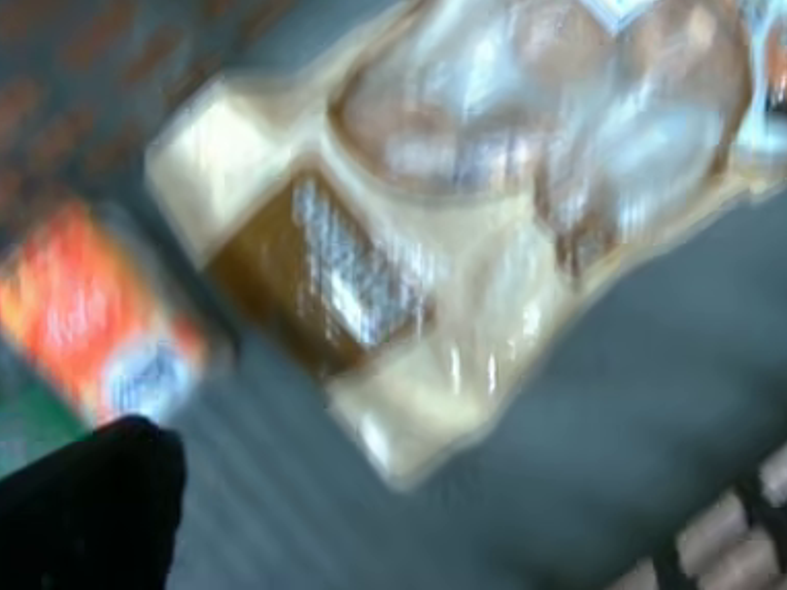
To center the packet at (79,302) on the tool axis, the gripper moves 14.3 cm left and 5.5 cm down.
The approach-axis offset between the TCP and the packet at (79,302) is 12.4 cm.
